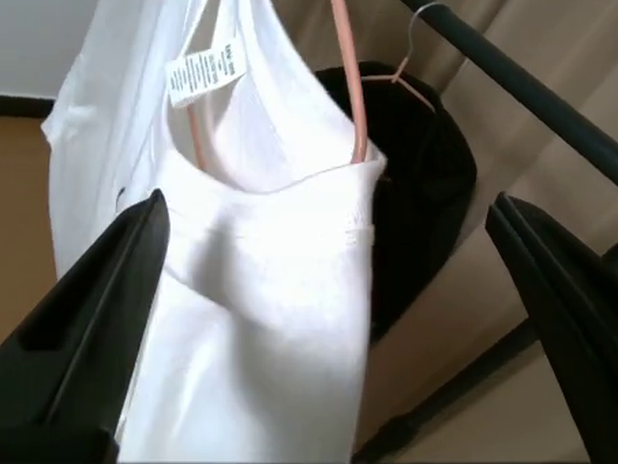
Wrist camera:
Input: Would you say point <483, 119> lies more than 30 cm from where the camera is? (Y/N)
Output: Y
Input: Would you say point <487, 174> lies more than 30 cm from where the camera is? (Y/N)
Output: Y
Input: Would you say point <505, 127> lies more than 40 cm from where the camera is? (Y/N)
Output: Y
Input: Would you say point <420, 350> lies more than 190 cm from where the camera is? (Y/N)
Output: N
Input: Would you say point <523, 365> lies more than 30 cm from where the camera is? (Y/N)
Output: Y
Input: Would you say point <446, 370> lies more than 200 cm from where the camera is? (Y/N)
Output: N
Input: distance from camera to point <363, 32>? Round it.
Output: 76 cm
